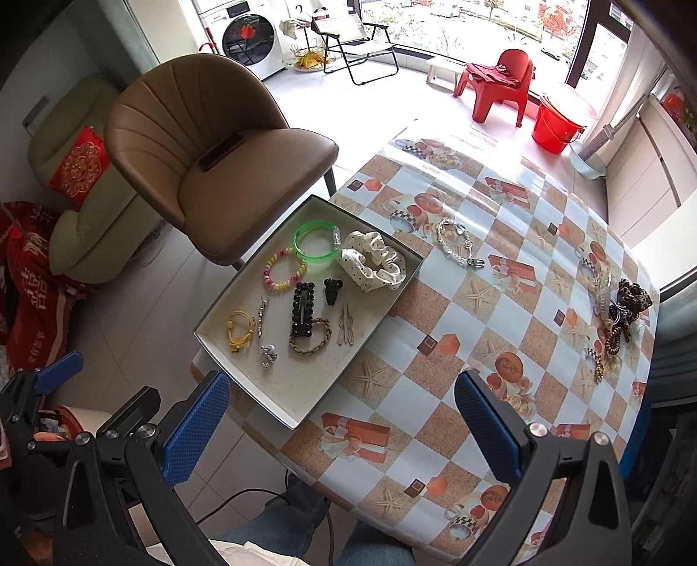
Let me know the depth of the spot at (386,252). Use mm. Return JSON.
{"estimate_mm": 372}
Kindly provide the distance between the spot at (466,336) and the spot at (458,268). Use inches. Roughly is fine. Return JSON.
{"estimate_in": 4}
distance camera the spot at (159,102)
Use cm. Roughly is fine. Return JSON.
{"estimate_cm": 53}
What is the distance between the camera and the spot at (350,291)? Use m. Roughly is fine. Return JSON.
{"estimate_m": 0.39}
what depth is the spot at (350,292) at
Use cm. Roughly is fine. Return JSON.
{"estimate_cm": 39}
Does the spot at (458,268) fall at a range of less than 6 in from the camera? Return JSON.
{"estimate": false}
